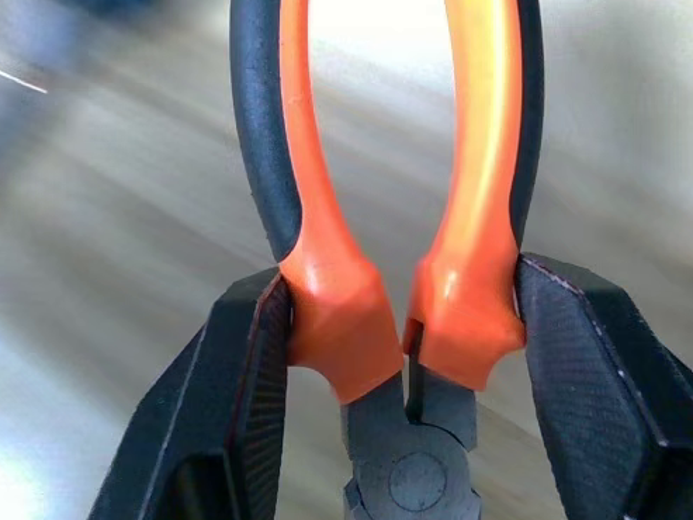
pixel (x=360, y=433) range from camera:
9.2 centimetres
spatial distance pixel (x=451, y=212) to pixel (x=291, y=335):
3.3 centimetres
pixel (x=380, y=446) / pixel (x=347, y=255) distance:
3.2 centimetres
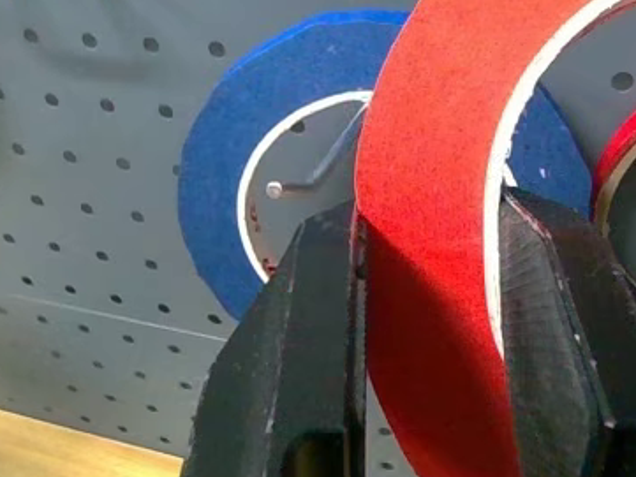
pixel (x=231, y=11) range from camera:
21.9 centimetres
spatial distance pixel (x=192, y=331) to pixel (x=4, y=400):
17.1 centimetres
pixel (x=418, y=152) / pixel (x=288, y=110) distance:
9.0 centimetres
